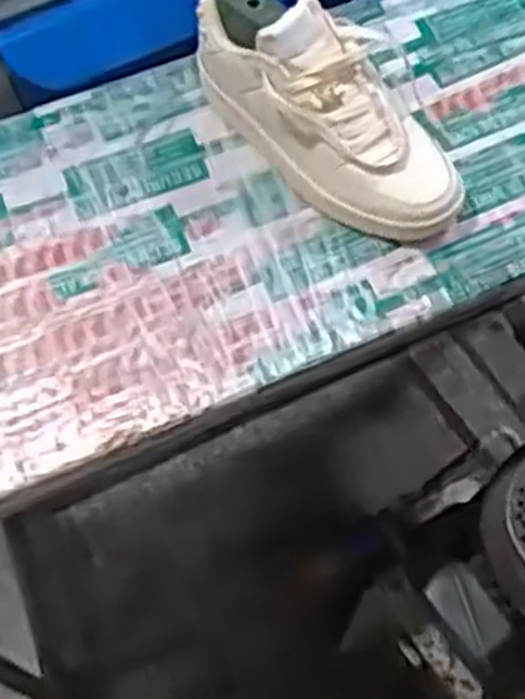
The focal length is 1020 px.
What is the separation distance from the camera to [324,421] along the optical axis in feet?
5.026

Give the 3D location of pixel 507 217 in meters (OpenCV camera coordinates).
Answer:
(0.195, -0.104, 0.788)

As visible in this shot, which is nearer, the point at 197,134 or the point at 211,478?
the point at 197,134

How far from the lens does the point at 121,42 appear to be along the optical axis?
37.93 inches

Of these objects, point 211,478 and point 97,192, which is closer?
point 97,192

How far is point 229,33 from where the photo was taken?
30.54 inches

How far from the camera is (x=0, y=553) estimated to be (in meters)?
1.508

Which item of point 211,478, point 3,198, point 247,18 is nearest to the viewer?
point 247,18

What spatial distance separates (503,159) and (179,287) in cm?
28.4

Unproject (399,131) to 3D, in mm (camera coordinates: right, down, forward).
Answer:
(103, -164, 748)

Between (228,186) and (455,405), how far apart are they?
81.5 cm

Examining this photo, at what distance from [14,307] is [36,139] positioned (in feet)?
0.487

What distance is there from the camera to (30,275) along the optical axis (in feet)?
2.644

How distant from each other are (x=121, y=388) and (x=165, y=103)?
0.860 ft

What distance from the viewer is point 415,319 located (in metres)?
0.766

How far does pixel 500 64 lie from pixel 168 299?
0.358 meters

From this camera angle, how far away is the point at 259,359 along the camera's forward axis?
76.1cm

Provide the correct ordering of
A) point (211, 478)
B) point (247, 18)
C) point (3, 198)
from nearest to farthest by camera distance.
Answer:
point (247, 18) → point (3, 198) → point (211, 478)

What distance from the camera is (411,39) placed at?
0.885 m

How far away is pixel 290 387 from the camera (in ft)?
2.500

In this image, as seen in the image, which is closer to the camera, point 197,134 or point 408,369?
point 197,134

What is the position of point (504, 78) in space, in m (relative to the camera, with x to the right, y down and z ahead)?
(0.211, -0.237, 0.852)

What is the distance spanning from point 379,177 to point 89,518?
891 millimetres
